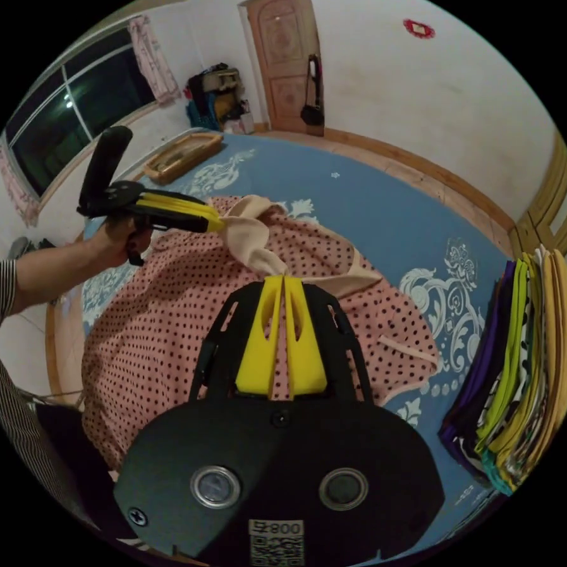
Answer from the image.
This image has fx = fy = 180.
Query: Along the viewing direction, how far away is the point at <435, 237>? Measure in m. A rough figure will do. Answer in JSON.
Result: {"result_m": 0.42}
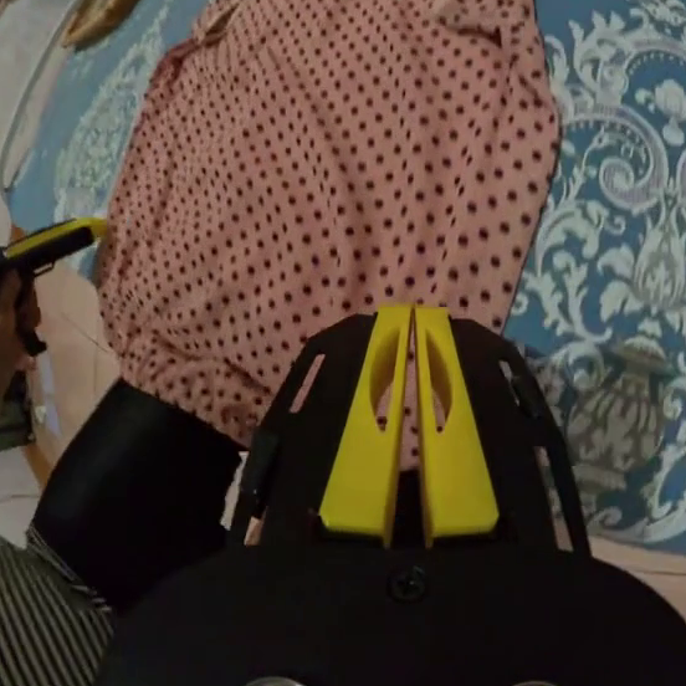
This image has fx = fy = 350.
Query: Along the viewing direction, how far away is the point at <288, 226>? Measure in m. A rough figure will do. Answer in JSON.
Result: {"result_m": 0.38}
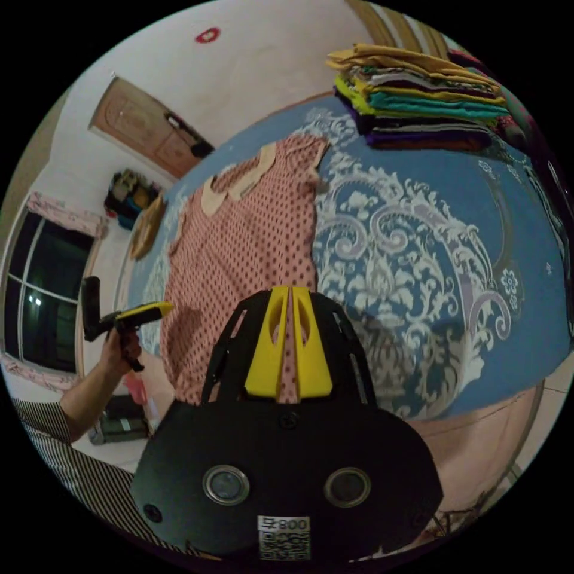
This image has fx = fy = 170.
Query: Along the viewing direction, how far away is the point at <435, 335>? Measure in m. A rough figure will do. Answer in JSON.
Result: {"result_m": 0.22}
